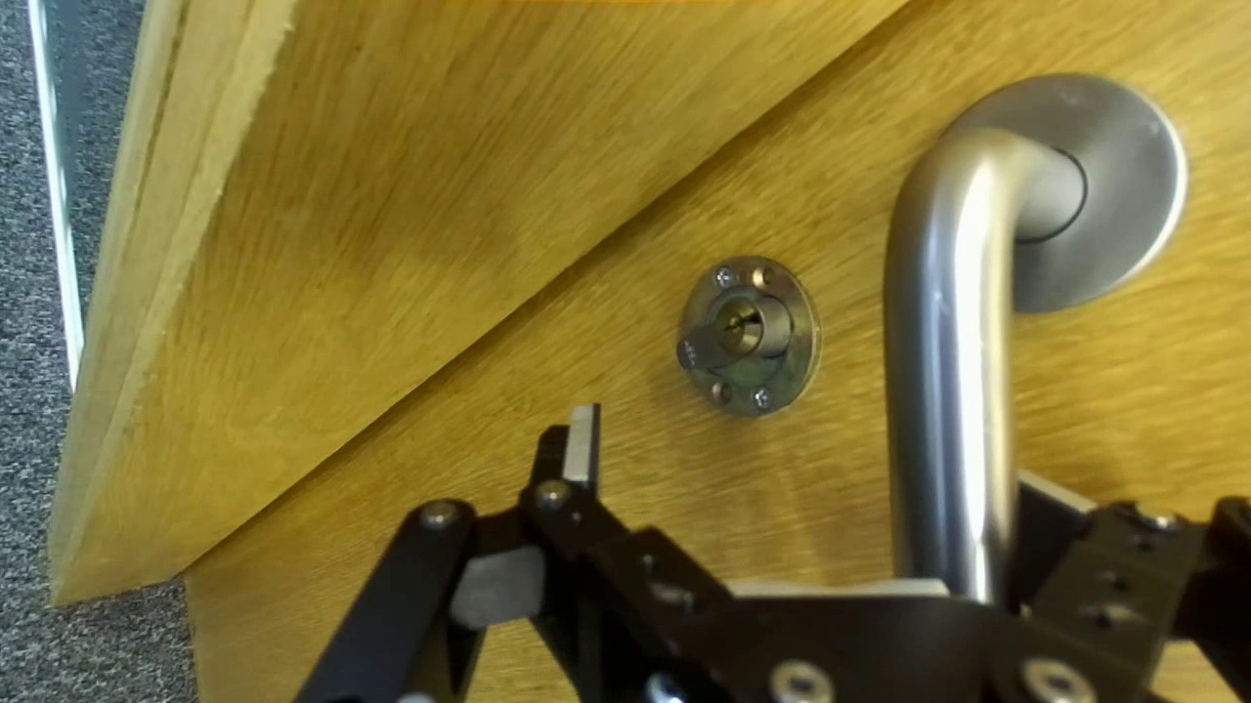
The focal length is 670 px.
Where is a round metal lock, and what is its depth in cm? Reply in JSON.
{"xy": [749, 335], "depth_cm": 17.5}
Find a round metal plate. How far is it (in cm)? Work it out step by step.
Location: (1075, 110)
Edges: (1044, 76), (1119, 284)
Span in the image = √((1119 − 1044)² + (284 − 76)²) = 221 px
Physical span ≈ 4.4 cm
Distance from the camera = focal length × physical span ÷ span in the image = 670 × 4.4 ÷ 221 = 13.3 cm
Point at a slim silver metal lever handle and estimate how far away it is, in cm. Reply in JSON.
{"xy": [992, 193], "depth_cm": 10.1}
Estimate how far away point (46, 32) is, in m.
0.974
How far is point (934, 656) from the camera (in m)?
0.077
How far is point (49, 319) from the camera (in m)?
0.885
